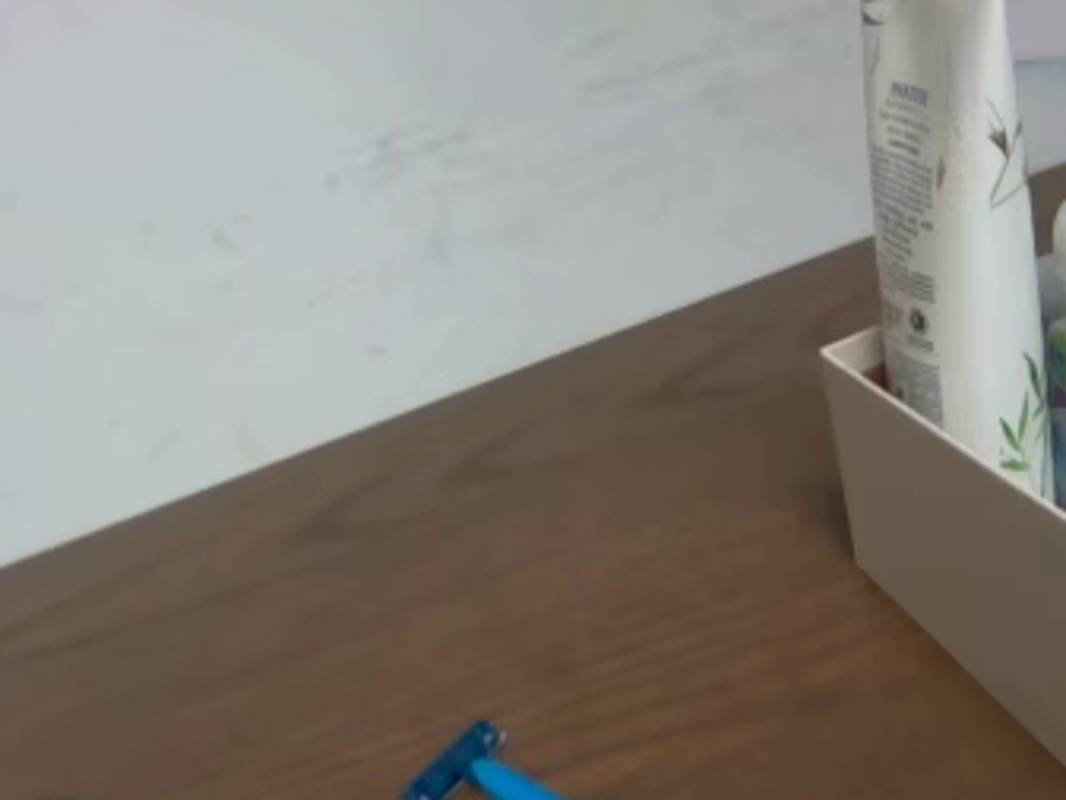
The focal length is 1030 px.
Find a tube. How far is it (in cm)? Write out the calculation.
Pixel: (956, 248)
Opposite edges: (877, 216), (1025, 204)
Span in the image = √((1025 − 877)² + (216 − 204)²) = 148 px
Physical span ≈ 4.5 cm
Depth = focal length × physical span / span in the image = 1030 × 4.5 / 148 = 31.3 cm
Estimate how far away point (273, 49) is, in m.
0.523
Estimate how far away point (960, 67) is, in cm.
26.8
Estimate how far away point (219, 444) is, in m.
0.605
